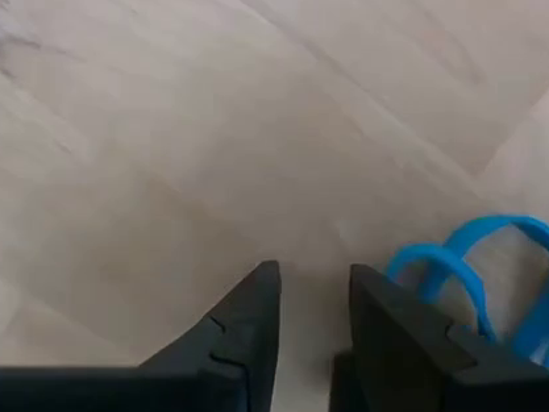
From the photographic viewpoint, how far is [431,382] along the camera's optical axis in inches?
2.53

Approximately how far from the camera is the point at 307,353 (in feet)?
0.387

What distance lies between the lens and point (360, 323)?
9.6cm

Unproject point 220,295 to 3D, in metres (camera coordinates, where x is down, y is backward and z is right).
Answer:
(0.024, -0.114, -0.014)

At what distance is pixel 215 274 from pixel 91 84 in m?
0.056

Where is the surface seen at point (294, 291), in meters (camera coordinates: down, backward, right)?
(0.023, -0.114, 0.005)

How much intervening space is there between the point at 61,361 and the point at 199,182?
2.56 inches

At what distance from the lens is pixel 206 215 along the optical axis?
109 millimetres

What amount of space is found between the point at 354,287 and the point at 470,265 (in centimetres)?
3.5

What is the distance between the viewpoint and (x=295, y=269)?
112 millimetres

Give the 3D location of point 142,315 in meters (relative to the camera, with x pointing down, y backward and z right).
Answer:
(0.030, -0.116, -0.036)

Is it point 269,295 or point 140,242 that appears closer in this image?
point 269,295

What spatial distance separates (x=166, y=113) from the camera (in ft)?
0.341

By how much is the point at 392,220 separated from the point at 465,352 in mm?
49

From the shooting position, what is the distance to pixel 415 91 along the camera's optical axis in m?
0.102

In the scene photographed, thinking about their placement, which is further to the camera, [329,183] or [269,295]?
[329,183]

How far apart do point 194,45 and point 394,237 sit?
0.068m

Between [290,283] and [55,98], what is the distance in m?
0.074

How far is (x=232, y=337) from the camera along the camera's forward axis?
0.216 feet

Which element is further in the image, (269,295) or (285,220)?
(285,220)

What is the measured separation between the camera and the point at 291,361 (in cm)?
11.9
